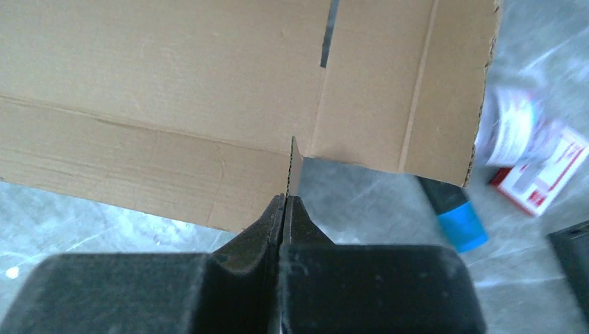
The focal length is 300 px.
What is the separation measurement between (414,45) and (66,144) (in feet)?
0.801

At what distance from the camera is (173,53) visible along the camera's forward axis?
0.682 feet

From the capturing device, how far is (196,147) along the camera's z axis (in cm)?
20.1

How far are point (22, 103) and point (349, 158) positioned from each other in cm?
23.5

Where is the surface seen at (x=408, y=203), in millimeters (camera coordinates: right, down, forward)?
(88, 31, 244)

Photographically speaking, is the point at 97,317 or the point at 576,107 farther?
the point at 576,107

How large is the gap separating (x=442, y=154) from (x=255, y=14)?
15.2cm

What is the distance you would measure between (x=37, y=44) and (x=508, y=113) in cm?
33.0

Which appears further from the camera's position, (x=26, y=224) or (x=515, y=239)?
(x=26, y=224)

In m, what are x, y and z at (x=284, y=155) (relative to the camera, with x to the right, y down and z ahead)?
(-0.010, -0.007, 0.199)

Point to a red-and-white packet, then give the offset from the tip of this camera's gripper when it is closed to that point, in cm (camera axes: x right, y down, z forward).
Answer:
(535, 160), offset (16.5, -2.2, 5.3)

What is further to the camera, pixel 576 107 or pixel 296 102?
pixel 576 107

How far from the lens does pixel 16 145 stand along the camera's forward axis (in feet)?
0.689

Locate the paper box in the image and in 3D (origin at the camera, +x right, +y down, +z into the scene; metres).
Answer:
[208, 104], at (-0.062, -0.042, 0.204)

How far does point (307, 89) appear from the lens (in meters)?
0.200

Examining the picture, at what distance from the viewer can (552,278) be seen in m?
0.233

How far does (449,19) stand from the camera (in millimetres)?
175

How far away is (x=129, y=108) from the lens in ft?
0.678

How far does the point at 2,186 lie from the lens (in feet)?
0.861
